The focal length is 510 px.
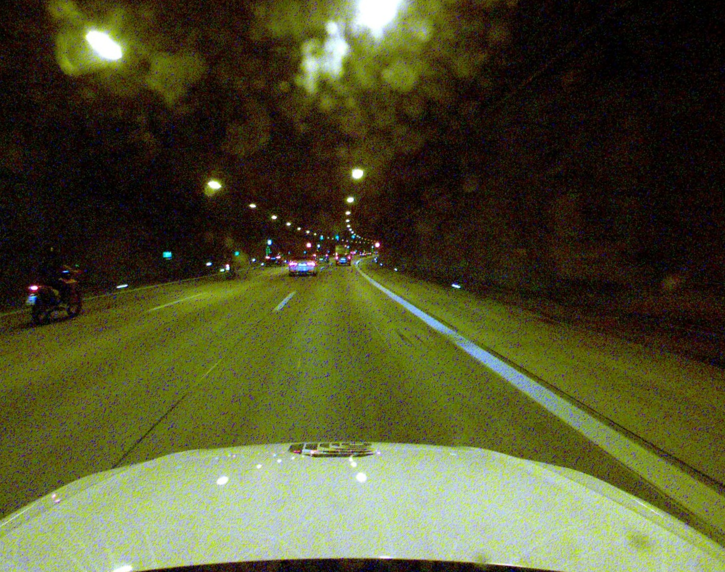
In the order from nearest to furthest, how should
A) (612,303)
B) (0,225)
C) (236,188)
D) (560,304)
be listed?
(612,303)
(560,304)
(0,225)
(236,188)

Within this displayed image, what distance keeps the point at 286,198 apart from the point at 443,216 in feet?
35.9

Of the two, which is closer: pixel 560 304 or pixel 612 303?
pixel 612 303

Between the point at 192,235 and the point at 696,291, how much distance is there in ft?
109

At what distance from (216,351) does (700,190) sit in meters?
8.01

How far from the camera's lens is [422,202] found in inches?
1216

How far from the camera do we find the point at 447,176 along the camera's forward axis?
2199cm

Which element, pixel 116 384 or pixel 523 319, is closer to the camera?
pixel 116 384

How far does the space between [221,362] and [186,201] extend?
85.4 ft

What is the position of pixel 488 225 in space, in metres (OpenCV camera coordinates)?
(4.60, -2.26, 19.28)

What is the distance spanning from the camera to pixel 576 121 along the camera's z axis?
12.0 m

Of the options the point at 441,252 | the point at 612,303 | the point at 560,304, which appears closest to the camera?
the point at 612,303

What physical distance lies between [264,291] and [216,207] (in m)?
18.5

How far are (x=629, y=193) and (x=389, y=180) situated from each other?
56.0ft

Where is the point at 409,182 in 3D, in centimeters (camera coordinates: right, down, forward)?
(242, -549, 2702)

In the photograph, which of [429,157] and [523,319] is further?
[429,157]

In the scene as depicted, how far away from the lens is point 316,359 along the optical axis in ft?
24.2

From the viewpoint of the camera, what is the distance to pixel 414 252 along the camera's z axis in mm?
37395

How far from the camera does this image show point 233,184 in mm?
24683

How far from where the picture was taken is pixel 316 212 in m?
44.3

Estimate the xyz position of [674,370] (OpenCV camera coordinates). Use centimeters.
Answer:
(382, 101, 670)

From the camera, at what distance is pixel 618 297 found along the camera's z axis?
36.0ft

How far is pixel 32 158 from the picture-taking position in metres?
16.6
